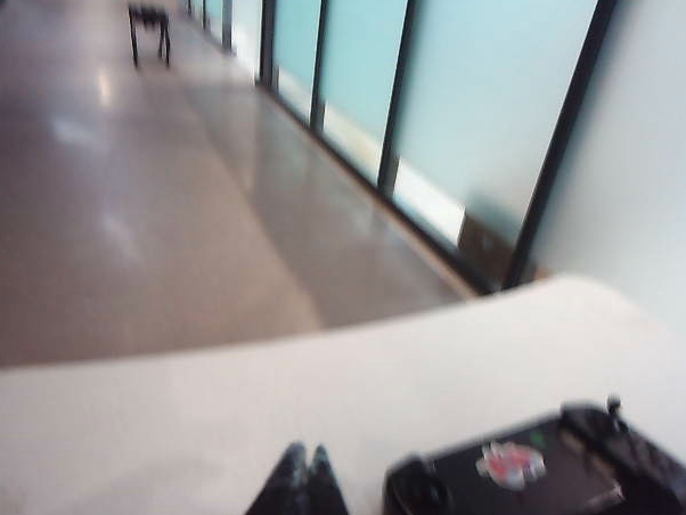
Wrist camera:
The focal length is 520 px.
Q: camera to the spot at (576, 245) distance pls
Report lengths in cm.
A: The spot at (576, 245) is at a depth of 158.3 centimetres.
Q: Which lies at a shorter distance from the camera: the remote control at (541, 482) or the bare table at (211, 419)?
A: Comparing the remote control at (541, 482) and the bare table at (211, 419), the smaller distance from the camera belongs to the remote control.
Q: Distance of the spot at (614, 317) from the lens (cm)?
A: The depth of the spot at (614, 317) is 64.1 centimetres.
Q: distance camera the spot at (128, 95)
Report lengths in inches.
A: The camera is separated from the spot at (128, 95) by 139.8 inches.
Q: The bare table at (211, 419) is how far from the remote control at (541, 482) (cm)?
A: As the crow flies, the remote control at (541, 482) to the bare table at (211, 419) is 24.5 centimetres.
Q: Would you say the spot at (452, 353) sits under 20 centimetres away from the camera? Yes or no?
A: No
